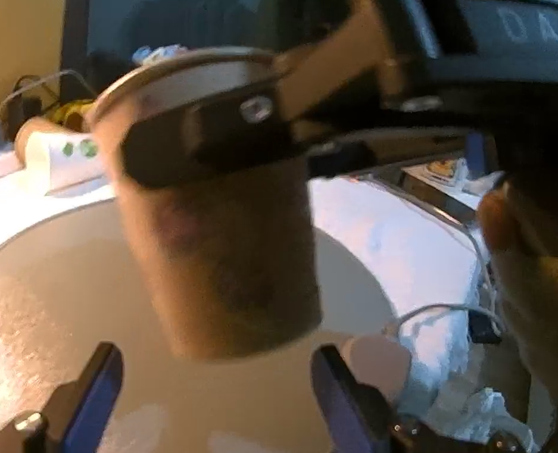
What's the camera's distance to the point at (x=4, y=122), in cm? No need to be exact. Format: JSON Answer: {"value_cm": 41}
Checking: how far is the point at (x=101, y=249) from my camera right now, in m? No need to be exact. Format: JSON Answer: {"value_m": 0.27}
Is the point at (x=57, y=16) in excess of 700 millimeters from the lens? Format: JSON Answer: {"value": false}
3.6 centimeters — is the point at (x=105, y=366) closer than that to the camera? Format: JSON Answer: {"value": false}
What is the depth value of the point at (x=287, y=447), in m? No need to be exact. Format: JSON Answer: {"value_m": 0.15}
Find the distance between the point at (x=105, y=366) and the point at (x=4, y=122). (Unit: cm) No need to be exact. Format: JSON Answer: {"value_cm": 52}
